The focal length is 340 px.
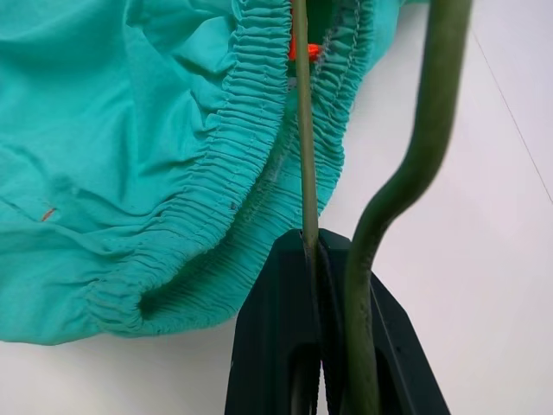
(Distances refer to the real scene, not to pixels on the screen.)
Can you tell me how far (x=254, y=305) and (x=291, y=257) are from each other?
14 millimetres

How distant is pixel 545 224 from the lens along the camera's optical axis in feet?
0.872

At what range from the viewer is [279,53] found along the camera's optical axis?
0.106 metres

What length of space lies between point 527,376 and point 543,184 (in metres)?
0.148

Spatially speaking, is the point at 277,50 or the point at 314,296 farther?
the point at 277,50

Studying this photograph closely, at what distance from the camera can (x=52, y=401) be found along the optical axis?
149 millimetres

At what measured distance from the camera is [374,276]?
0.071m

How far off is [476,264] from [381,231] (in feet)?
0.683

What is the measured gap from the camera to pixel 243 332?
0.204 feet

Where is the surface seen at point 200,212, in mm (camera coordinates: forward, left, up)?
(100, 21, -1)

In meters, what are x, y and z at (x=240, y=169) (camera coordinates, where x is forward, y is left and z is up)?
(0.105, 0.010, 0.012)

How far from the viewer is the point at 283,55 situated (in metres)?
0.106

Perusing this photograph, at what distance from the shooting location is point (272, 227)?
11.6 centimetres

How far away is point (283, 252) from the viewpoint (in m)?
0.076

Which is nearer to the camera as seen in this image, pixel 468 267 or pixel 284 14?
pixel 284 14

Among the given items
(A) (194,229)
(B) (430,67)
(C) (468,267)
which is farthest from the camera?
(C) (468,267)

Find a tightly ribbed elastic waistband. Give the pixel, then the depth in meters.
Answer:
(232, 173), 0.104 meters

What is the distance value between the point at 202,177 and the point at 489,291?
0.720 feet
